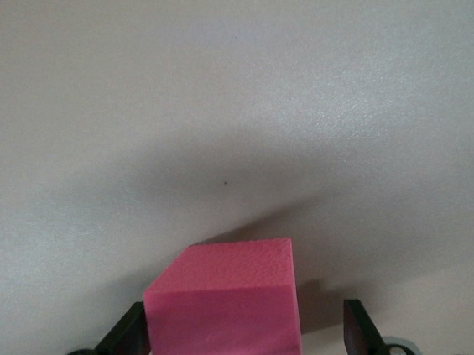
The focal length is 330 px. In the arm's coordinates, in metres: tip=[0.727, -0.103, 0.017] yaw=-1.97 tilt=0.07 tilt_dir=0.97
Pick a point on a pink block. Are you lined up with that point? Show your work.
Pink block: pixel (224, 315)
Spot straight below the gripper: (249, 304)
Gap right in the picture ≈ -0.005 m
Gap up in the picture ≈ 0.014 m, ignoring height (the point only appears below the landing spot because of the viewpoint)
Picture right, in the arm's axes = (cos(yaw), sin(yaw)) = (cos(-1.97), sin(-1.97)) = (-0.389, -0.921)
Picture up, in the arm's axes = (-sin(yaw), cos(yaw)) = (0.921, -0.389)
Move = gap right × picture right + gap up × picture up = -0.005 × (-0.389, -0.921) + 0.014 × (0.921, -0.389) = (0.015, -0.001) m
New position = tip + move = (0.727, -0.103) + (0.015, -0.001) = (0.742, -0.104) m
Distance to move = √(0.015² + (-0.001)²) = 0.015 m
Lined up (within 0.02 m)? 0.015 < 0.02, so yes
